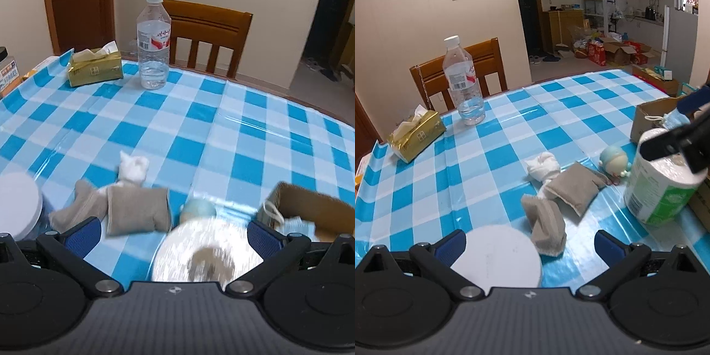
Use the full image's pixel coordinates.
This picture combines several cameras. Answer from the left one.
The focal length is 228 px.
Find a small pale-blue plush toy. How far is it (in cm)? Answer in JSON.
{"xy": [198, 208], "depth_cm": 26.7}
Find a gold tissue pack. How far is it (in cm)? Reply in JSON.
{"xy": [94, 68], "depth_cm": 46.1}
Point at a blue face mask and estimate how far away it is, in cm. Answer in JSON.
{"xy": [299, 227], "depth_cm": 19.7}
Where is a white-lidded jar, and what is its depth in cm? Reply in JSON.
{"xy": [11, 205], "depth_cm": 21.7}
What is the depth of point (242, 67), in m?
1.84
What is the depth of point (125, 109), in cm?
43.3
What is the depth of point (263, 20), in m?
1.44
